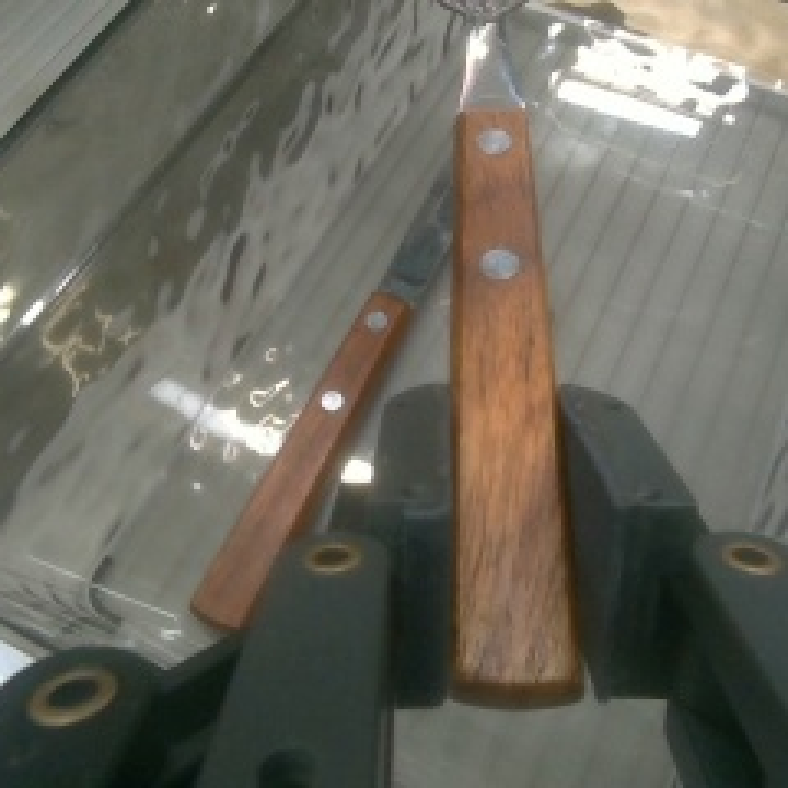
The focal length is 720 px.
Query: How far from the camera would you say the wooden handle at pixel (284, 503) is?
Result: 18.0 cm
Query: Quick check: width of the wooden handle at pixel (284, 503)?
Result: 1.4 cm
Query: Measure the wooden handle at pixel (284, 503) for me, longest side.
Result: 9.7 cm
